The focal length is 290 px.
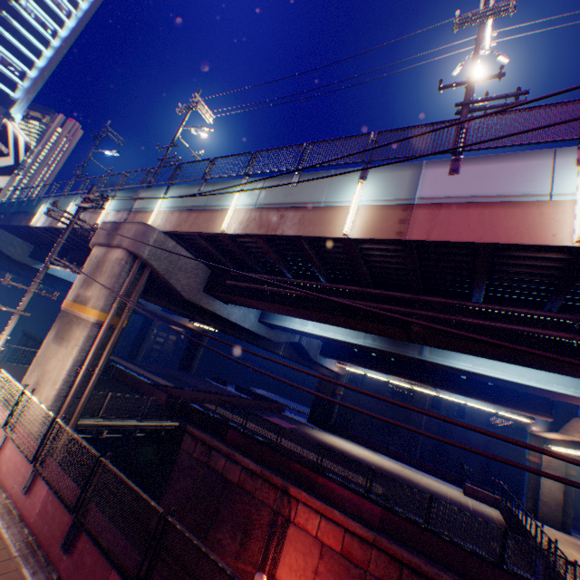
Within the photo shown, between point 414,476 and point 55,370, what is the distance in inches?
1123

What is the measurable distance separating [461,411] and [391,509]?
34786mm

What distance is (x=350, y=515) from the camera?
42.3ft

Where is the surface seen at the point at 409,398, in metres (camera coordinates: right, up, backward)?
(17.73, -16.12, -43.16)

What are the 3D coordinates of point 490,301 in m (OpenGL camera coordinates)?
(6.38, -0.36, -9.21)

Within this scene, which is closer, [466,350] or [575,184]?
[575,184]

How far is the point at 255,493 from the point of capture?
15.1 metres

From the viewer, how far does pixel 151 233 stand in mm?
12781

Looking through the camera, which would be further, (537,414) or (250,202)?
(537,414)

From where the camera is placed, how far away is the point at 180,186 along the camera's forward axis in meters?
14.0

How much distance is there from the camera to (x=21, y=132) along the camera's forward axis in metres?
18.7

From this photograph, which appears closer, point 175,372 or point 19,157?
point 19,157

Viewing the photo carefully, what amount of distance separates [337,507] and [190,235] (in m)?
14.3

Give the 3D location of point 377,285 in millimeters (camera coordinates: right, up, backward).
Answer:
(3364, 157, -11156)

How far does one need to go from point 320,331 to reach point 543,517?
26.7m

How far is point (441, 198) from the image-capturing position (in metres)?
7.58

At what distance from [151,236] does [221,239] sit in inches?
124

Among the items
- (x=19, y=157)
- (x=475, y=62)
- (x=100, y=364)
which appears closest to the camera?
(x=475, y=62)

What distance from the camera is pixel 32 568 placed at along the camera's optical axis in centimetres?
580

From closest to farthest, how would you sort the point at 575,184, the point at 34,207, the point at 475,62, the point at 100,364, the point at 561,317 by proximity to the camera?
1. the point at 575,184
2. the point at 561,317
3. the point at 475,62
4. the point at 100,364
5. the point at 34,207

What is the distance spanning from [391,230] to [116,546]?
368 inches

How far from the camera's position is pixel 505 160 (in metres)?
7.17

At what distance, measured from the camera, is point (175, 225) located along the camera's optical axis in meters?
13.0
